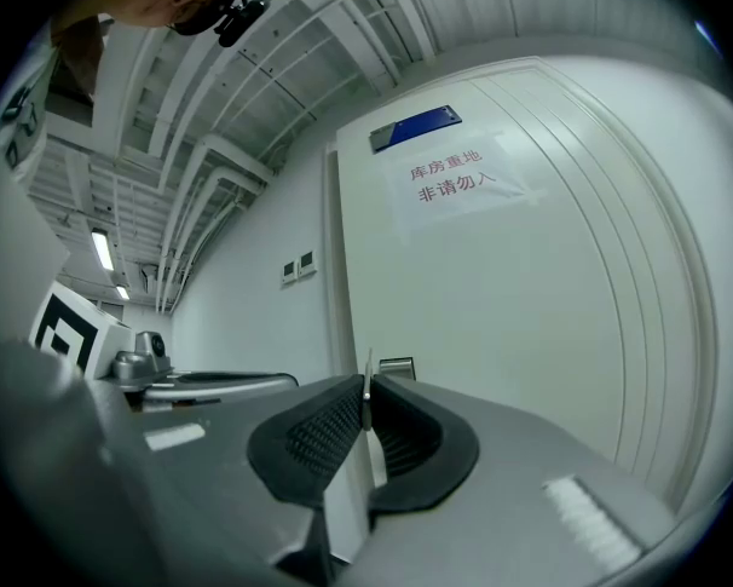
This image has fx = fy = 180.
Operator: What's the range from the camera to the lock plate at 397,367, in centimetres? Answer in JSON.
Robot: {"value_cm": 36.0}
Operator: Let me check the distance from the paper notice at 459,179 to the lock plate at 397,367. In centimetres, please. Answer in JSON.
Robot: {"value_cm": 45.0}
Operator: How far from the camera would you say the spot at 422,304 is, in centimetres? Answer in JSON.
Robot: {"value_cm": 36.6}
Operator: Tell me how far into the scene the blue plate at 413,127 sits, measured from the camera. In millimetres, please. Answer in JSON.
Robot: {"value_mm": 435}
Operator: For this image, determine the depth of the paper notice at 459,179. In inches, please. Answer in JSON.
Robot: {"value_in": 14.2}
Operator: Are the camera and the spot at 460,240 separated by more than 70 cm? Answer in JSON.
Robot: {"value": false}
